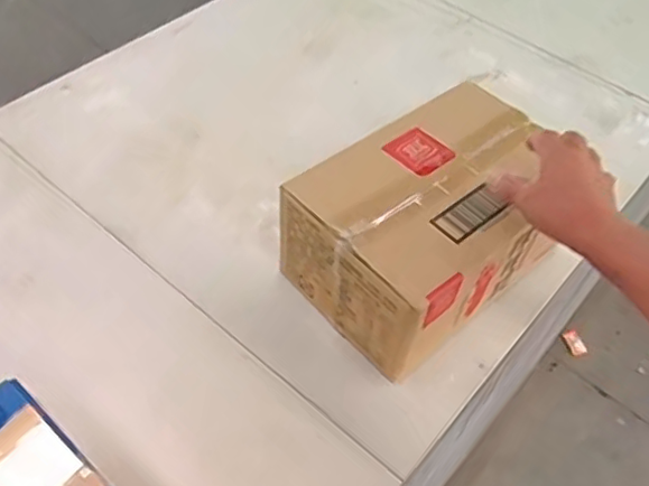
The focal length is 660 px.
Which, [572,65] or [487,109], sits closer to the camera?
[487,109]

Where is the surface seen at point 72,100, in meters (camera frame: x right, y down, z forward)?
(-0.378, -0.214, 0.983)

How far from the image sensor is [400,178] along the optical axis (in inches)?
31.28

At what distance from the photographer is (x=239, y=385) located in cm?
74.7

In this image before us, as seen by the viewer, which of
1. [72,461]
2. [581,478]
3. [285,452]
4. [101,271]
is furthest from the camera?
[581,478]

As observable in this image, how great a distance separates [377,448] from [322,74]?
0.61m

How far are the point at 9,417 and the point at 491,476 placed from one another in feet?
4.07

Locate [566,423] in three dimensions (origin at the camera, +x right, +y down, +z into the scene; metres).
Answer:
(0.588, 0.439, 1.597)

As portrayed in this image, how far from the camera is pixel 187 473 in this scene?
69.0 centimetres

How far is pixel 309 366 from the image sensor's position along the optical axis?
29.93 inches

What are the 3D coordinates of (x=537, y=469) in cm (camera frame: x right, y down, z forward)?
(49.6, 52.8, 153.1)

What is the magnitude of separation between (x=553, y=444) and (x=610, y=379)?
0.24m

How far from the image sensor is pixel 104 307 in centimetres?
78.3

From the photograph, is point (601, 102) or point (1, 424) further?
point (601, 102)

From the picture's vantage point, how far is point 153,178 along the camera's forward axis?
89.8 cm

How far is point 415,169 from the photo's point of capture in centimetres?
74.5

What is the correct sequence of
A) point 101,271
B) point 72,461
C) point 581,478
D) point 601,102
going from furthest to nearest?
point 581,478, point 601,102, point 101,271, point 72,461

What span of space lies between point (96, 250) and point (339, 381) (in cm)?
34.5

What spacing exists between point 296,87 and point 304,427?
557 millimetres

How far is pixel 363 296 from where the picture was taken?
69.2 centimetres

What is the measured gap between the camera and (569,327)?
5.720 feet

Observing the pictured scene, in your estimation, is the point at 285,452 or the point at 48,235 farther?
the point at 48,235

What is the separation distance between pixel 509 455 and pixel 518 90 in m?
0.88
